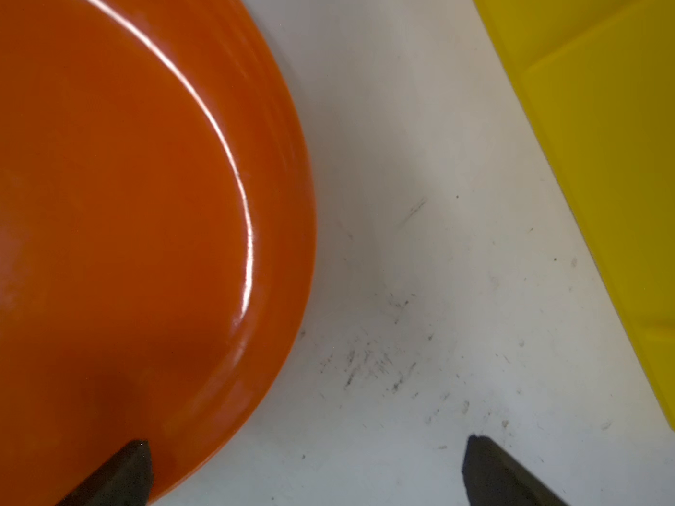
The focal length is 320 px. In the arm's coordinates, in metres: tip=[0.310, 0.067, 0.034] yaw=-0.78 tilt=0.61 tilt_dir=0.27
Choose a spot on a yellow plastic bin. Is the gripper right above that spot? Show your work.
Yellow plastic bin: at (644, 74)
Going straight down, the gripper lands at: (285, 427)
Gap right in the image: about 0.127 m
Gap up in the image: about 0.121 m
Image right, in the arm's axes = (cos(yaw), sin(yaw)) = (cos(-0.78), sin(-0.78)) = (0.711, -0.703)
Image up, in the arm's axes = (-sin(yaw), cos(yaw)) = (0.703, 0.711)
Move = gap right * image right + gap up * image up = 0.127 * (0.711, -0.703) + 0.121 * (0.703, 0.711) = (0.175, -0.003) m
Goal = tip + move = (0.310, 0.067) + (0.175, -0.003) = (0.485, 0.064) m
Distance to move = sqrt(0.175^2 + (-0.003)^2) = 0.175 m
Lined up (within 0.02 m)? 0.175 >= 0.02, so no
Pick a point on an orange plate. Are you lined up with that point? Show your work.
Orange plate: at (84, 191)
Going straight down, the gripper lands at: (285, 427)
Gap right in the image: about -0.063 m
Gap up in the image: about 0.073 m
Image right, in the arm's axes = (cos(yaw), sin(yaw)) = (cos(-0.78), sin(-0.78)) = (0.711, -0.703)
Image up, in the arm's axes = (-sin(yaw), cos(yaw)) = (0.703, 0.711)
Move = gap right * image right + gap up * image up = -0.063 * (0.711, -0.703) + 0.073 * (0.703, 0.711) = (0.007, 0.096) m
Goal = tip + move = (0.310, 0.067) + (0.007, 0.096) = (0.317, 0.163) m
Distance to move = sqrt(0.007^2 + 0.096^2) = 0.096 m
Lined up (within 0.02 m)? 0.096 >= 0.02, so no
